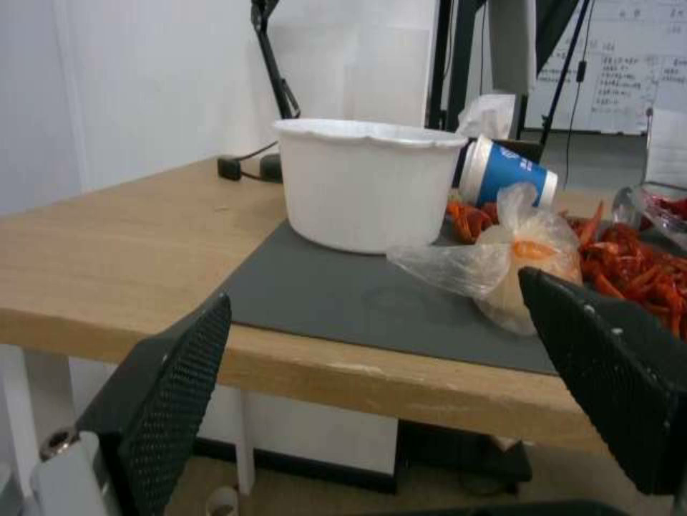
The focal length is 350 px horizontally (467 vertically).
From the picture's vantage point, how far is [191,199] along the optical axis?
20.83 inches

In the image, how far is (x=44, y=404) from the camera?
14.83 inches

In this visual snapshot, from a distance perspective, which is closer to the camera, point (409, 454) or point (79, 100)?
point (79, 100)

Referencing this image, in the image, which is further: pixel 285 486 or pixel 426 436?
pixel 426 436

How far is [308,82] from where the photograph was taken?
0.816m

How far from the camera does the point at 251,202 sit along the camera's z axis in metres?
0.531

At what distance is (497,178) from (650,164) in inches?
69.08

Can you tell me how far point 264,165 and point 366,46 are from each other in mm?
286

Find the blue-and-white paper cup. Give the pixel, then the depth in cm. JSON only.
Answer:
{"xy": [504, 173], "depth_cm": 49.7}

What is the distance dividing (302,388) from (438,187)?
220mm

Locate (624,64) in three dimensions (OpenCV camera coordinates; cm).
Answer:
(175.9, -93.3, 216.5)

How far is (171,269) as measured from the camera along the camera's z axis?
324mm

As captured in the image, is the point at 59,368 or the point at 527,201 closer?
the point at 527,201

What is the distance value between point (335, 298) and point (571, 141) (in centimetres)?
280.1

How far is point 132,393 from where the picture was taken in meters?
0.076

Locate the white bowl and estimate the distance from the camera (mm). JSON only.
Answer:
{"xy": [366, 183], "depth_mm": 335}

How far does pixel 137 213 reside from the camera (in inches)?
17.82

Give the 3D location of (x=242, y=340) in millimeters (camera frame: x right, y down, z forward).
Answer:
(-67, 39, 235)

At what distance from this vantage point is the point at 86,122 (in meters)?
0.923
